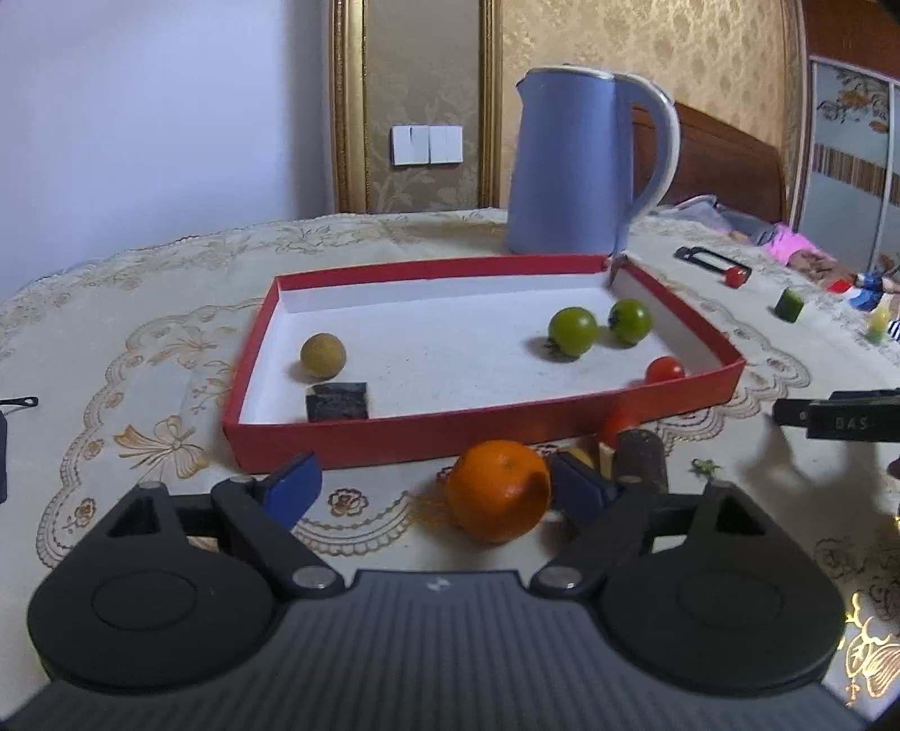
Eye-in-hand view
<question>Asked to hand over the right-hand one of the two as seen in the picture, which would you give, the yellowish round fruit near <323, 356> or the blue kettle near <573, 201>?</question>
<answer>the blue kettle</answer>
<question>Pulled directly away from the camera, would the small red tomato near <664, 369> lead the way ahead of the blue kettle near <573, 201>?</question>
<answer>no</answer>
<question>If I flick the small red tomato near <664, 369> sideways toward whichever left-or-right border of the image is farthest, does it go right or left?</question>
<answer>left</answer>
<question>In a camera coordinate system whose z axis points into the scene, would the yellowish round fruit near <323, 356> sit at a lower z than the blue kettle near <573, 201>?</question>
<answer>yes</answer>
<question>In standard image coordinates, where y grows downward, which of the small red tomato near <664, 369> or the blue kettle near <573, 201> has the smaller y value?</question>
<answer>the blue kettle</answer>
<question>Which would be the incorrect pick if the instruction was 'take the one on the left in this view', the yellowish round fruit near <323, 356> or the small red tomato near <664, 369>?</question>
<answer>the small red tomato</answer>
